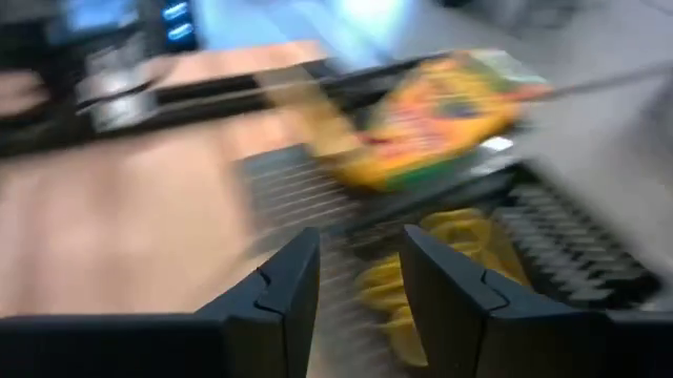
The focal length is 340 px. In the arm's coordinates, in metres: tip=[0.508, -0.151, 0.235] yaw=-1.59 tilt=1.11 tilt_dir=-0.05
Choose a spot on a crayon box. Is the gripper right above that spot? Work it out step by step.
Crayon box: pixel (452, 105)
Going straight down, the gripper lands at: (342, 354)
Gap right in the image ≈ 0.080 m
Gap up in the image ≈ 0.159 m
Image right, in the arm's axes = (cos(yaw), sin(yaw)) = (cos(-1.59), sin(-1.59)) = (-0.019, -1.000)
Image up, in the arm's axes = (-sin(yaw), cos(yaw)) = (1.000, -0.019)
Move = gap right · image right + gap up · image up = 0.080 · (-0.019, -1.000) + 0.159 · (1.000, -0.019) = (0.157, -0.083) m
Target = tip + move = (0.508, -0.151) + (0.157, -0.083) = (0.665, -0.234) m
Distance to move = √(0.157² + (-0.083)²) = 0.178 m
Lined up (within 0.02 m)? 0.178 ≥ 0.02, so no
